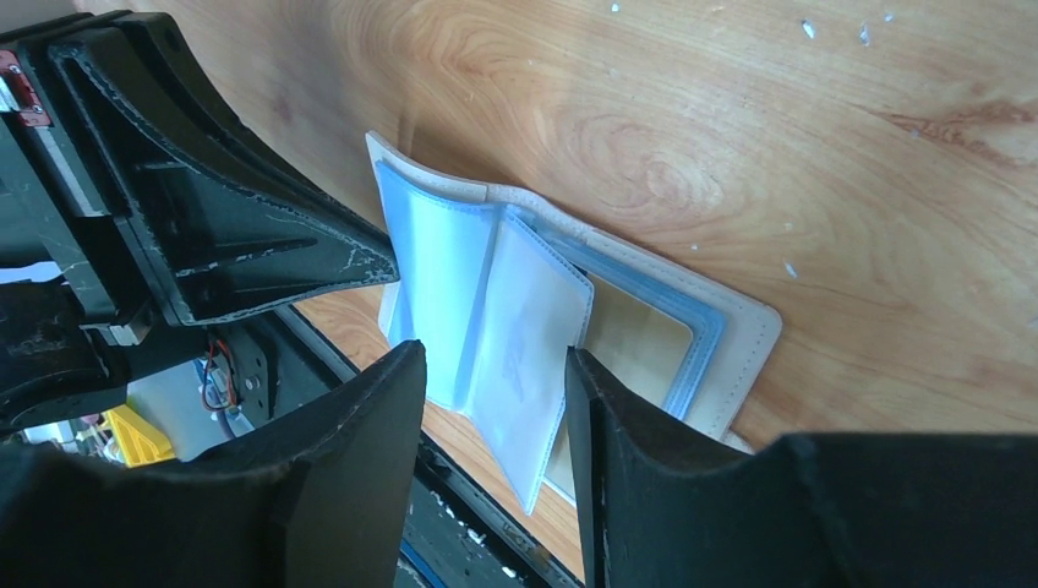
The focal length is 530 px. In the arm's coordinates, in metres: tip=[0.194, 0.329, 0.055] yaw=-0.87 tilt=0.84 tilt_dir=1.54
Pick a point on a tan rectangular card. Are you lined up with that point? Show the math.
Tan rectangular card: pixel (631, 331)
Going straight down, the gripper lands at: (550, 323)
Error right in the picture ~ 0.022 m
Error up in the picture ~ 0.000 m
Picture right, in the arm's axes = (cos(yaw), sin(yaw)) = (cos(-0.87), sin(-0.87)) = (0.645, -0.764)
Picture up, in the arm's axes = (-sin(yaw), cos(yaw)) = (0.764, 0.645)
Move = error right * picture right + error up * picture up = 0.022 * (0.645, -0.764) + 0.000 * (0.764, 0.645) = (0.014, -0.017) m
New position = tip + move = (0.194, 0.329) + (0.014, -0.017) = (0.208, 0.312) m
Length of the move = sqrt(0.014**2 + (-0.017)**2) = 0.022 m
Lined up (within 0.02 m)? 0.022 >= 0.02, so no
